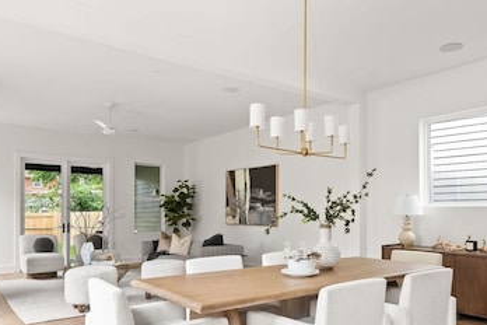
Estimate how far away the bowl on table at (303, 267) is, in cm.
278.5
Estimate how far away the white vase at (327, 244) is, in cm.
315.0
